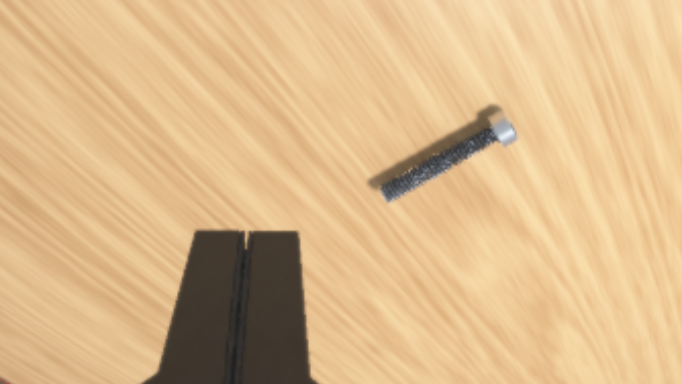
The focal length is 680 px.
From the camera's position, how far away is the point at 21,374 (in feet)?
1.226

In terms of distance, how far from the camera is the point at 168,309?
13.75 inches

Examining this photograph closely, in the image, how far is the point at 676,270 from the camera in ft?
1.326

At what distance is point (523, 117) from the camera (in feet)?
0.976

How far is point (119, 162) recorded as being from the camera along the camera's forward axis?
0.279m

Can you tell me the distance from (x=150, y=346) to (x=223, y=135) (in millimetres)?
155

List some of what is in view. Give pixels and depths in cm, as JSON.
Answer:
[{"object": "bolt", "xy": [452, 156], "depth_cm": 29.3}]

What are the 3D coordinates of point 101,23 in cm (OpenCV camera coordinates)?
(-8.8, -6.2, 23.5)

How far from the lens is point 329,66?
264mm

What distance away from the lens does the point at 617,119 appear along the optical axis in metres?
0.307

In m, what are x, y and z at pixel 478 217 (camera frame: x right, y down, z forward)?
(0.069, 0.013, 0.337)

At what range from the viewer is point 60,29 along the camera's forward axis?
0.233 m
